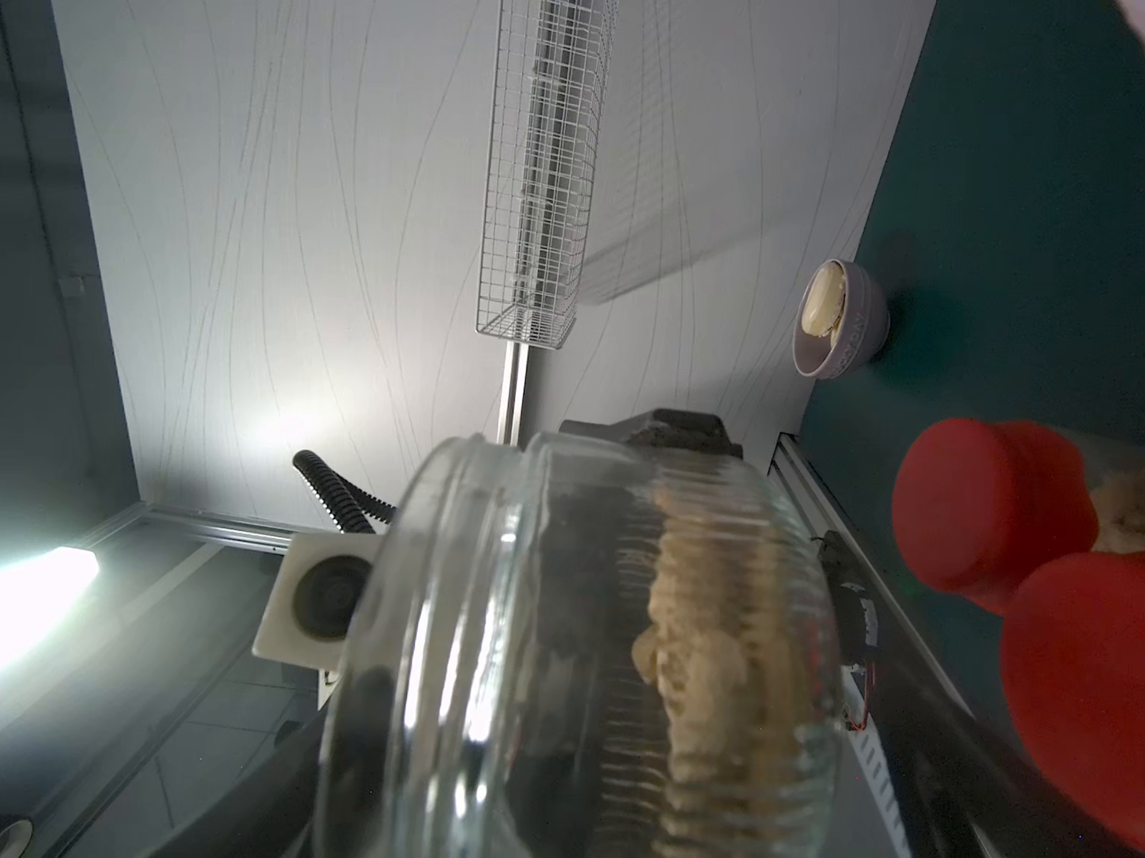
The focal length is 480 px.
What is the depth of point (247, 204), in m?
0.62
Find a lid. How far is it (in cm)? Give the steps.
Position in the image: (993, 510)
Edge pixels: (960, 592), (1031, 423)
Apparent size = √((1031 − 960)² + (592 − 423)²) = 183 px
Physical size ≈ 6.5 cm
Depth = focal length × physical size ÷ apparent size = 480 × 6.5 ÷ 183 = 17.0 cm
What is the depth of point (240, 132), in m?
0.59
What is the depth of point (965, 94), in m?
0.43
